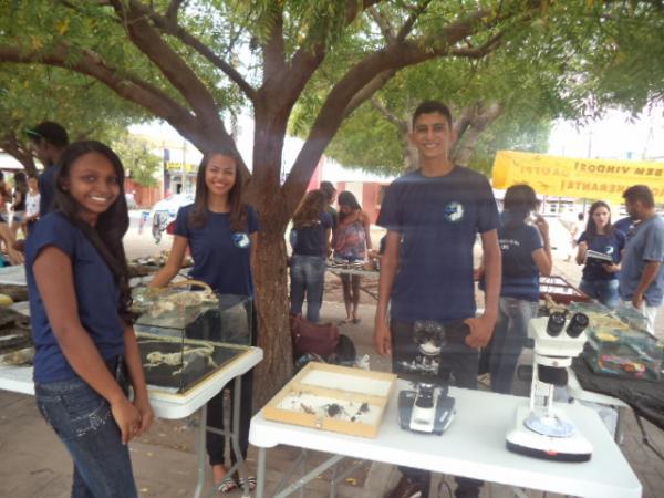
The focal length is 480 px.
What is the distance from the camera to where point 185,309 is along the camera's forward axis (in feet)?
7.15

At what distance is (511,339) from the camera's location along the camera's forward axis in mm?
3930

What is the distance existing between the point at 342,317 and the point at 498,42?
5049mm

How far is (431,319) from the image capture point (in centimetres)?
233

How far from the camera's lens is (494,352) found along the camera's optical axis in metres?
4.09

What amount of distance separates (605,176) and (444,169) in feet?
21.5

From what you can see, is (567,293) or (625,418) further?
(567,293)

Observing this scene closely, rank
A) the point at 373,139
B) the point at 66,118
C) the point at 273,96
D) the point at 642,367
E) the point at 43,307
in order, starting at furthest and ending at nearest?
the point at 373,139, the point at 66,118, the point at 273,96, the point at 642,367, the point at 43,307

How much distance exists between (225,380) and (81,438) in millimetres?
614

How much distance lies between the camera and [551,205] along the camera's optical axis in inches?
1529

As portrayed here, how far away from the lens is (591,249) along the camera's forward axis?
5219 millimetres

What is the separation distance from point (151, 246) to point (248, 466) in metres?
13.6

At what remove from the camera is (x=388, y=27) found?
197 inches

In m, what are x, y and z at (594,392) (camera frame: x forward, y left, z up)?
(2.16, -1.18, -0.64)

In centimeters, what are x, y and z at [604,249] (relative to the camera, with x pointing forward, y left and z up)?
(511, -289, -1)

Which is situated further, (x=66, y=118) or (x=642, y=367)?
(x=66, y=118)

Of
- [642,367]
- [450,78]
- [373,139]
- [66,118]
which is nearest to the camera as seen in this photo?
[642,367]

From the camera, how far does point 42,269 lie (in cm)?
146

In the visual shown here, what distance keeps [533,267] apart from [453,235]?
1730 millimetres

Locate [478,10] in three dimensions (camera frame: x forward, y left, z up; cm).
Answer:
(310, -94, 154)

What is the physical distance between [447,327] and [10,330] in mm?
2701

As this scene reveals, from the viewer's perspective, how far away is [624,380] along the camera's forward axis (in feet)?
7.39
